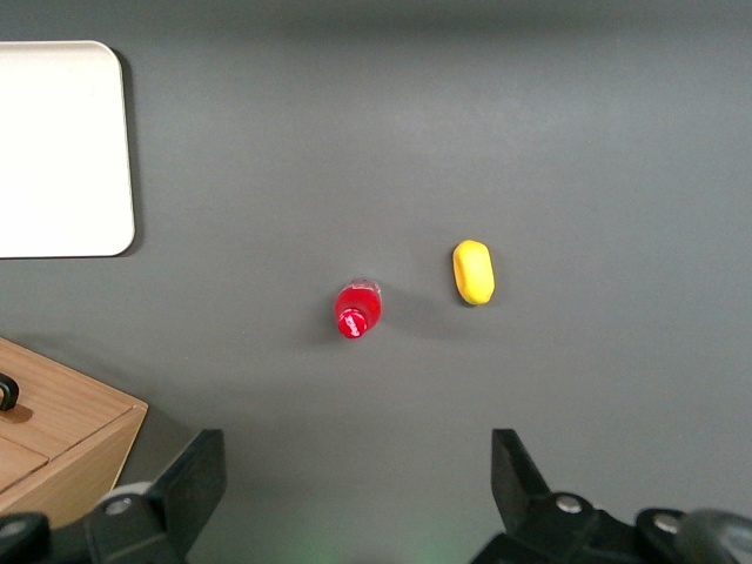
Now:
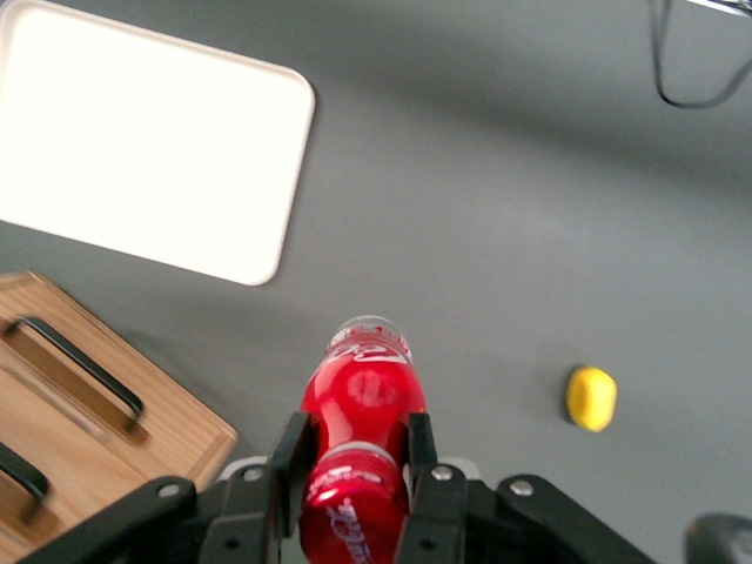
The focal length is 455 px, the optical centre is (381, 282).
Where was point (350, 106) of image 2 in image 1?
[155, 63]
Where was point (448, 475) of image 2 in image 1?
on the gripper
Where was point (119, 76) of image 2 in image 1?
out of view
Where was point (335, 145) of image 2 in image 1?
[153, 103]
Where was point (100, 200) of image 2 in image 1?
out of view
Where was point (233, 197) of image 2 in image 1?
[77, 181]
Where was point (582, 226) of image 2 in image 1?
[409, 106]
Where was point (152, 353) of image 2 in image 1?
[49, 350]
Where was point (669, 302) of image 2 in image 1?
[522, 154]
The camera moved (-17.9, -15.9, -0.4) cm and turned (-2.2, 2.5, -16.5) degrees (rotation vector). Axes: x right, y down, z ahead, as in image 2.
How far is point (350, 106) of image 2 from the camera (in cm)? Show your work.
In image 1: (155, 63)
Lens distortion: small
With the camera's turn undone = (155, 63) rotated by (2.2, -2.5, 16.5) degrees = (202, -24)
Disparity in x = 202 − 350 = -148 px
Pixels from centre = 202 − 381 = -179 px
Depth = (focal length × move right − pixels from centre × move ahead) ÷ disparity = (455 × (-17.9) − (-179) × (-0.4)) ÷ (-148) = (-8144.5 − 71.6) ÷ (-148) = -8216.1 ÷ (-148) = 55.5 cm
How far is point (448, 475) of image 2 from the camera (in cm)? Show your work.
In image 1: it moves with the camera, so can't triangulate
Depth ≈ 10.6 cm
